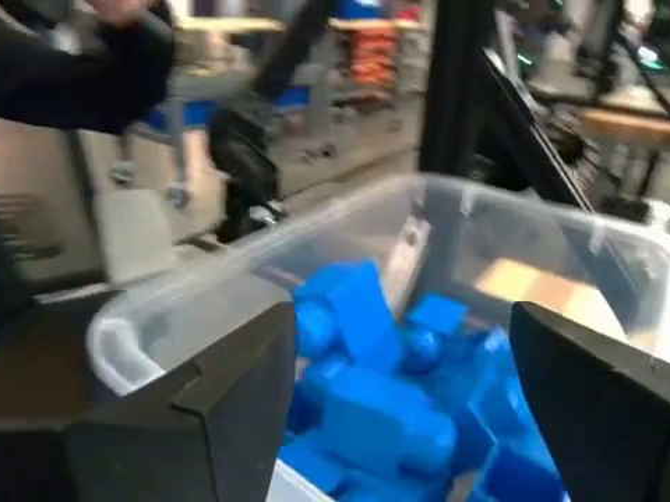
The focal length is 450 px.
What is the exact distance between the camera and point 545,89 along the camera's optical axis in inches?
62.08

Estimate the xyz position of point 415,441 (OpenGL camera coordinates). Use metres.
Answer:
(0.034, -0.081, -0.191)

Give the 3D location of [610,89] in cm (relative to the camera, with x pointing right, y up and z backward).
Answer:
(96.7, 56.5, -152.6)

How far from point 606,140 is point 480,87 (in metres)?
1.399

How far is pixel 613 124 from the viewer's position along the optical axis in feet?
4.509

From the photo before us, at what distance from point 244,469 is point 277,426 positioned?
0.017 metres

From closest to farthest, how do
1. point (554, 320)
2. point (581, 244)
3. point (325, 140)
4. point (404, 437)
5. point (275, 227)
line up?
point (554, 320), point (404, 437), point (275, 227), point (581, 244), point (325, 140)

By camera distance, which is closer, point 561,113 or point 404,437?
point 404,437

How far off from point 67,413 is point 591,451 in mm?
712

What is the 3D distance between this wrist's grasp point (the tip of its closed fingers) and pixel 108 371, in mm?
100

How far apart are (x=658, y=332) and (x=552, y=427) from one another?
0.399ft

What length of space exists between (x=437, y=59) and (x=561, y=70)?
174.6 centimetres

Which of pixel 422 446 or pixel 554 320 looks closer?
pixel 554 320

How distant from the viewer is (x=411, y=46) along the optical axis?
4.282 metres

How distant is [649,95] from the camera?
1.478 metres

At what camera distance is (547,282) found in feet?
0.972

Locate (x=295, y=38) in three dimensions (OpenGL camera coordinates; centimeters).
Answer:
(-4.2, 23.1, -49.2)

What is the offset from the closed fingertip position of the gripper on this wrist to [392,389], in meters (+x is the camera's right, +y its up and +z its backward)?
(0.011, -0.047, -0.103)

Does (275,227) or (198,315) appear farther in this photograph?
(275,227)

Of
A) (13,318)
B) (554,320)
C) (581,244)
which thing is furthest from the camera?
(13,318)

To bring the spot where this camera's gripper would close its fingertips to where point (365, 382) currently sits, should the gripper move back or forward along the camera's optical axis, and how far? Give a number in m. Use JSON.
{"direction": "forward", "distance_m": 0.107}

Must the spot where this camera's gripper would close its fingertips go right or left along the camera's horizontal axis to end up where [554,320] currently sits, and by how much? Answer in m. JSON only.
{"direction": "right", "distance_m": 0.029}

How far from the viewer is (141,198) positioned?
2.641 feet

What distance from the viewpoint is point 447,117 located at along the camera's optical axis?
0.317m

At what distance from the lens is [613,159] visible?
1.489 meters

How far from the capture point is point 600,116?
1415 millimetres

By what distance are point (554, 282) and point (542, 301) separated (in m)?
0.016
